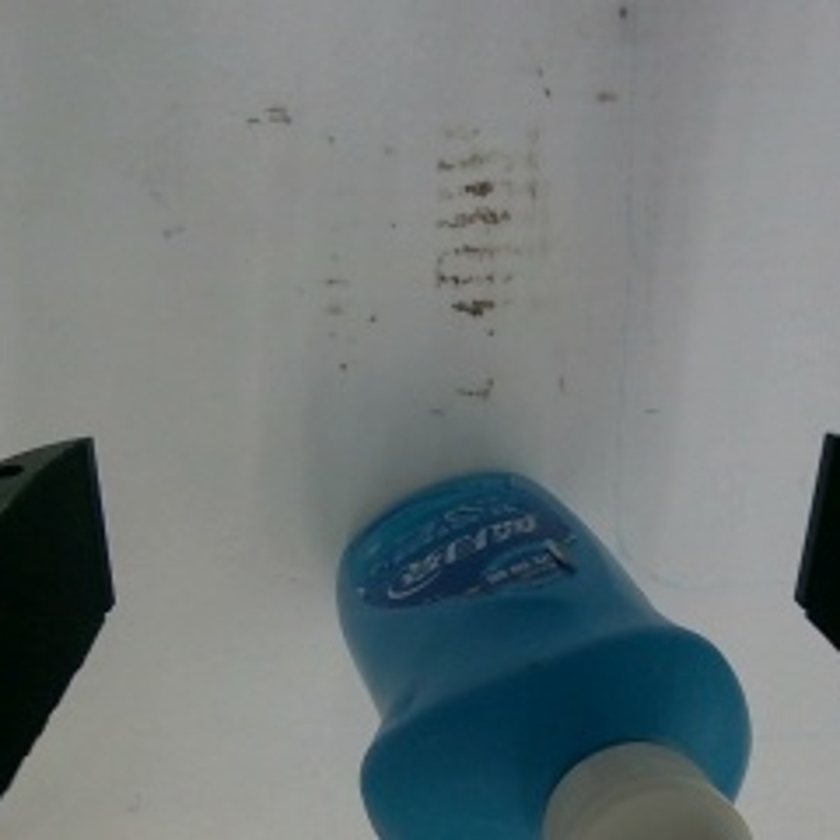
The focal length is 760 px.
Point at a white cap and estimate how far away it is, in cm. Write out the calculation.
Pixel: (635, 796)
Endpoints: (554, 791), (719, 791)
Size in pixels = 719 - 554 = 165 px
True size ≈ 2.8 cm
Distance = focal length * true size / size in pixels = 760 * 2.8 / 165 = 12.9 cm
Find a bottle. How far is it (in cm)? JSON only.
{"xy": [565, 733], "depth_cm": 14.2}
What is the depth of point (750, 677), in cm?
33.3
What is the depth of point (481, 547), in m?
0.237
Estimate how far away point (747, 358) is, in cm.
31.3
